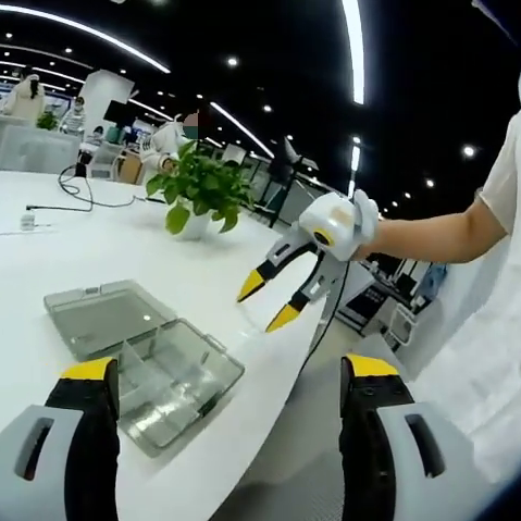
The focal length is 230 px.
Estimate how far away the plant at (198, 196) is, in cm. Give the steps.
Physical span ≈ 27.6 cm
Edges: (167, 229), (227, 166)
Span in pixels = sqrt((227 - 167)^2 + (229 - 166)^2) = 87 px
Distance = focal length * physical span / span in pixels = 230 * 27.6 / 87 = 73.0 cm
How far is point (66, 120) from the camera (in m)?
2.442
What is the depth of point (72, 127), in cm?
258.1
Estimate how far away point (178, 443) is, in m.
0.183
